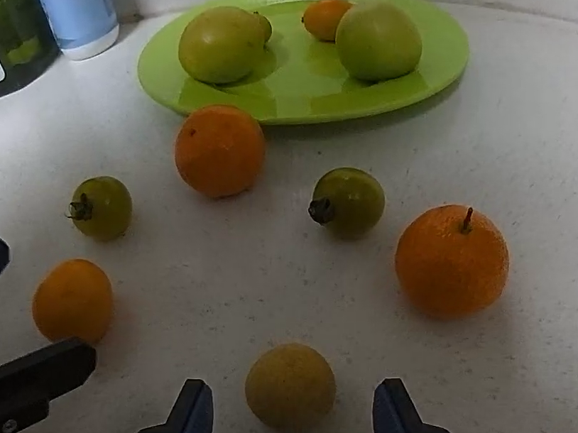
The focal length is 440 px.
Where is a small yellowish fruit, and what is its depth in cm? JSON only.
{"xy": [290, 386], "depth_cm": 12.5}
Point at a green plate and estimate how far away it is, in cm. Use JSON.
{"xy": [442, 67], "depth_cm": 22.4}
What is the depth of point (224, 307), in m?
0.169
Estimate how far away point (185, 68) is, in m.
0.237
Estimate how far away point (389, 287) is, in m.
0.167
